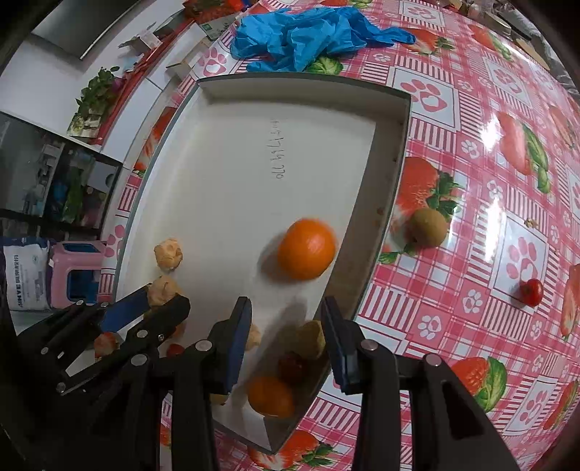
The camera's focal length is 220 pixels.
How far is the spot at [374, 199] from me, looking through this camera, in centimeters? Estimated at 14.9 cm.
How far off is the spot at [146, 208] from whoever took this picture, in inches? That's 7.6 in.
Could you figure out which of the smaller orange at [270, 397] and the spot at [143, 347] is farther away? The smaller orange at [270, 397], it's more distant.
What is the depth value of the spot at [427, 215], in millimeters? Roughly 121 mm from the viewpoint.
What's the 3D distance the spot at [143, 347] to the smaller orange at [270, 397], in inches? About 3.4 in, straight-line.
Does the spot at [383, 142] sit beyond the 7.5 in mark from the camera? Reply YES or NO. NO
